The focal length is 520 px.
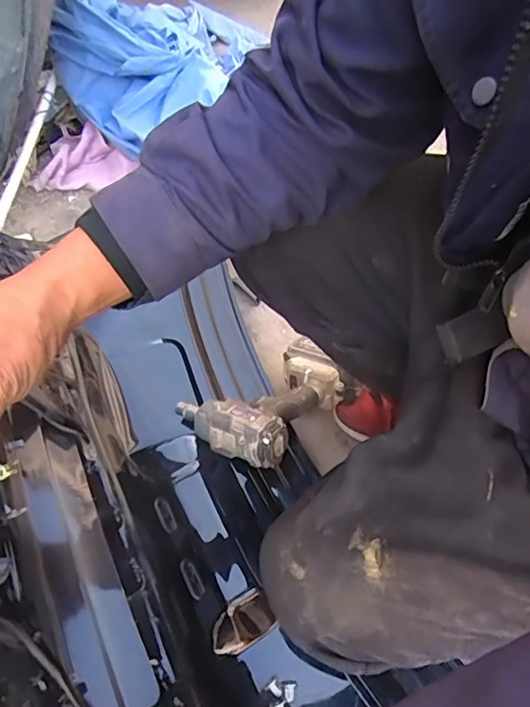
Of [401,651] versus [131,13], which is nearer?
[401,651]

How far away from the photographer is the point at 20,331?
0.319 m

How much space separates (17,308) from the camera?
320 millimetres

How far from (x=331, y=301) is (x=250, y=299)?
46.9 cm

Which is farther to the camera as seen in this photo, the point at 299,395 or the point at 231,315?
the point at 231,315

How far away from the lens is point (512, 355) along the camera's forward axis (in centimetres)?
38.3

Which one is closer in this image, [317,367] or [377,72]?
[377,72]

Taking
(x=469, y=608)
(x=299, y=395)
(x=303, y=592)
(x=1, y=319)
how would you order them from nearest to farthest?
(x=1, y=319) < (x=469, y=608) < (x=303, y=592) < (x=299, y=395)

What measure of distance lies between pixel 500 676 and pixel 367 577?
1.063 ft

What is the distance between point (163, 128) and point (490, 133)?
0.249 m

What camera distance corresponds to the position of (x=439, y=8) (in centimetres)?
27.6

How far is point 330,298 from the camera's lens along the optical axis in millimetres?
486

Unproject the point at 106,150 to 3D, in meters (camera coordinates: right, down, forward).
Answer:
(-0.369, -0.472, 1.197)

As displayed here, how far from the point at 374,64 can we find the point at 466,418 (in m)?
0.275

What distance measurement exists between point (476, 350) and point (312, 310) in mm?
163

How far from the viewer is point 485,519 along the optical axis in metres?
0.432

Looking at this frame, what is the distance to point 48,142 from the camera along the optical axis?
1205 millimetres

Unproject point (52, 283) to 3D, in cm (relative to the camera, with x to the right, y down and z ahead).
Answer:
(-13.7, -4.6, 33.4)

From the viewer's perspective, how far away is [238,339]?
844mm

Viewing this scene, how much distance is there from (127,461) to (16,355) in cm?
42.0

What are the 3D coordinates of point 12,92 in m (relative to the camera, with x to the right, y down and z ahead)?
(-0.511, -0.527, 1.041)

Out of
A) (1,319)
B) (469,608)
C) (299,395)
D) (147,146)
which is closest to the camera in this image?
(1,319)

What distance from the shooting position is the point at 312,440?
0.796m
